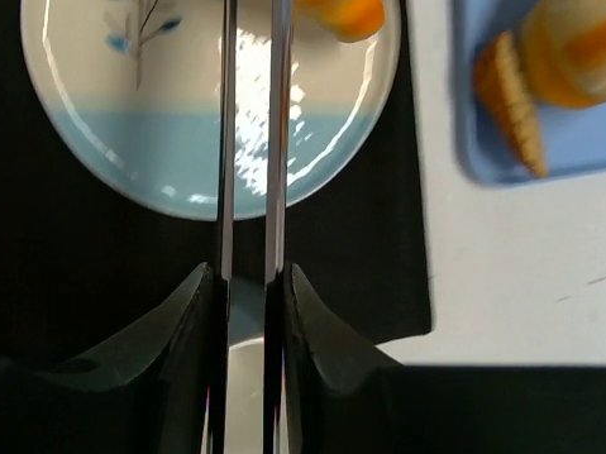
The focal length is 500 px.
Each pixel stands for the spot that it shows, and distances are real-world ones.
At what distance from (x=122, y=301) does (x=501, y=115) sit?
10.45 inches

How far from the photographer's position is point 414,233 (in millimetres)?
343

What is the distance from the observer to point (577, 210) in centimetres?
40.4

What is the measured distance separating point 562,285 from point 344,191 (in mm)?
218

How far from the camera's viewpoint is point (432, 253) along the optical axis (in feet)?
1.205

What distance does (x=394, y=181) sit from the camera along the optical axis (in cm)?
33.1

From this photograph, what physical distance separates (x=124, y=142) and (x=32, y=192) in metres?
0.059

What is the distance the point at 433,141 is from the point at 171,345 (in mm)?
298

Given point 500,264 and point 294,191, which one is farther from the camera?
point 500,264

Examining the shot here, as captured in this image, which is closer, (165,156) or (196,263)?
(165,156)

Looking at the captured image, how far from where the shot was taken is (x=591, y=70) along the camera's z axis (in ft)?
0.947

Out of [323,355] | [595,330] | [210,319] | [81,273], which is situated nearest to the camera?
[323,355]

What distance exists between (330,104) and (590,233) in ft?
0.836

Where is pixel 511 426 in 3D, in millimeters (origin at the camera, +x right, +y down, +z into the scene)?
(13, 13, 33)

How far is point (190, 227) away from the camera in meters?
0.295

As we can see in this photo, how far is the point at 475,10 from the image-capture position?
33.6 centimetres

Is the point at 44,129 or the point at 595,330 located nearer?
the point at 44,129

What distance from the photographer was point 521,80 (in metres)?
0.328

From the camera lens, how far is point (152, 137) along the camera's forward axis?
0.904ft

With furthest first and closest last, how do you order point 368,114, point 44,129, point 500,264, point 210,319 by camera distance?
point 500,264
point 368,114
point 44,129
point 210,319

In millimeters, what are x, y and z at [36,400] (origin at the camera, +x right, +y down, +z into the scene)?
(-22, 15, 40)

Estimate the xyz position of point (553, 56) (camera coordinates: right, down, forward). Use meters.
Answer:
(0.151, -0.103, 0.304)

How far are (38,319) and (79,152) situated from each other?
102 millimetres
